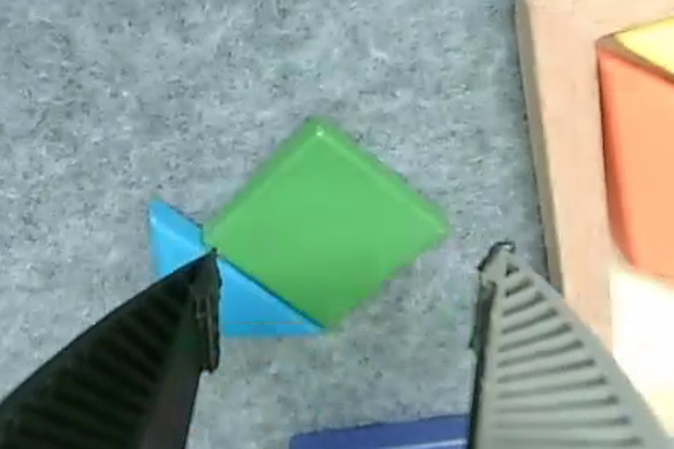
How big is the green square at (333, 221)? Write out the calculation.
Actual size ~ 3.6 cm
Edges: (268, 290), (387, 166)
Size in pixels = sqrt((387 - 268)**2 + (290 - 166)**2) = 172 px
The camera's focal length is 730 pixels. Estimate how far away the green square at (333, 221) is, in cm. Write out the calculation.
Distance from the camera = focal length * actual size / size in pixels = 730 * 3.6 / 172 = 15.3 cm
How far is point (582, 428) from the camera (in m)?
0.083
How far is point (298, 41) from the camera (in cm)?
13.1
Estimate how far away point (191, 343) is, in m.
0.116
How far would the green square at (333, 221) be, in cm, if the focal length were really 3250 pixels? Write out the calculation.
Distance from the camera = focal length * actual size / size in pixels = 3250 * 3.6 / 172 = 68.0 cm
